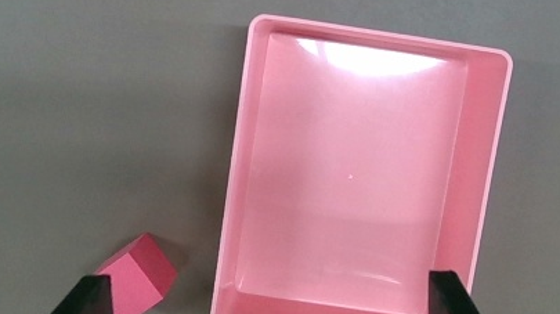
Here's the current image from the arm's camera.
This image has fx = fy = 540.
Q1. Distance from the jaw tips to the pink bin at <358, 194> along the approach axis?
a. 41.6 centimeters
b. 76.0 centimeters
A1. a. 41.6 centimeters

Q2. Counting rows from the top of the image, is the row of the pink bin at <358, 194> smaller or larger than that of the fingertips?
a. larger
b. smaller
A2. b. smaller

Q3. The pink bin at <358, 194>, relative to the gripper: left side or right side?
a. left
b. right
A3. b. right

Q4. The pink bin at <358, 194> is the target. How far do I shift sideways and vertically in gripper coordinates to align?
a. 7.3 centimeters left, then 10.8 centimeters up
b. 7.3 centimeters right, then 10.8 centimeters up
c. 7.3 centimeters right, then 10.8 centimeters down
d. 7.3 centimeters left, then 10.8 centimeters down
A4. c. 7.3 centimeters right, then 10.8 centimeters down

